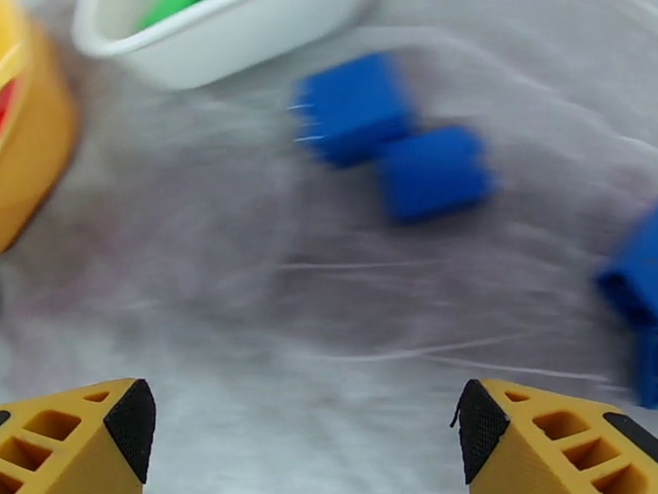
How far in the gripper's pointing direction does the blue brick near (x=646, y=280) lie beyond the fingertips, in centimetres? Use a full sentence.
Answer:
The gripper's remaining advance to be level with the blue brick near (x=646, y=280) is 2.2 cm.
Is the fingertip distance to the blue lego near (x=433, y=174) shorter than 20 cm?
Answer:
Yes
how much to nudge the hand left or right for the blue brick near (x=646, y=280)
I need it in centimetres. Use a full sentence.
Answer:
The side-to-side move that centers the gripper on the blue brick near (x=646, y=280) is 11.6 cm to the right.
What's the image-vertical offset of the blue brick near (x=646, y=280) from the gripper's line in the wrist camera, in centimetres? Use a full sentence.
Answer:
The up/down offset of the blue brick near (x=646, y=280) from the tool axis, in the end effector's frame, is 1.0 cm up.
